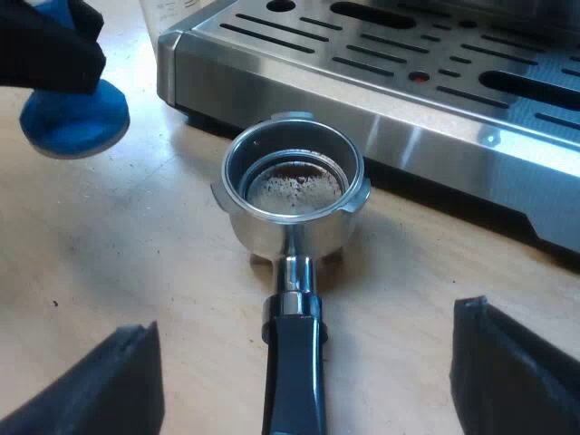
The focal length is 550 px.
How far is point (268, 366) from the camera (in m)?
0.203
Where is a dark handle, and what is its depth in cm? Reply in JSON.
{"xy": [294, 382], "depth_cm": 19.6}
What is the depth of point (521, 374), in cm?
8.6
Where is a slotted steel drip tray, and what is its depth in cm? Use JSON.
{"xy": [459, 97], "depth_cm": 27.4}
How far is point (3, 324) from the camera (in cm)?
25.7
